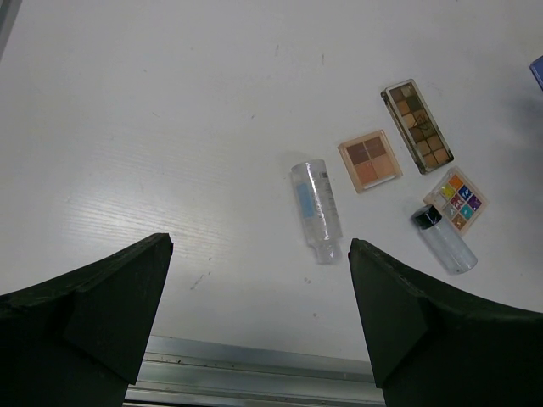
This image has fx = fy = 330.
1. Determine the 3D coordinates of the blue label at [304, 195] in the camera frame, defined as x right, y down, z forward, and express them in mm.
(38, -13, 385)
